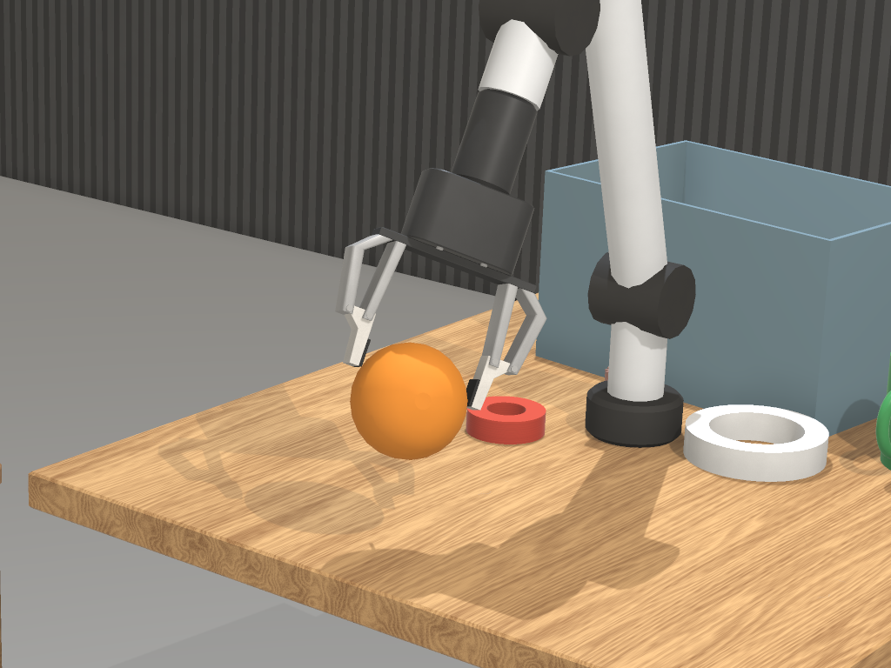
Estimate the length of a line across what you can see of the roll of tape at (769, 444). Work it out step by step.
Physical size ~ 11.2 cm
Edge pixels: (684, 437), (827, 449)
Size in the image = sqrt((827 - 684)**2 + (449 - 437)**2) = 144 px
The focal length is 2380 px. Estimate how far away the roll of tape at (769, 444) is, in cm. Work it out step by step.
Distance from the camera = focal length * physical size / size in the image = 2380 * 11.2 / 144 = 185.1 cm
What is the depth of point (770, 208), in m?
2.161
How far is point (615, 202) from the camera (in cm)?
184.1
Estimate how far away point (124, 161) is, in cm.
587.7
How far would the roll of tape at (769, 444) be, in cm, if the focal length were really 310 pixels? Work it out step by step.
Distance from the camera = focal length * physical size / size in the image = 310 * 11.2 / 144 = 24.1 cm
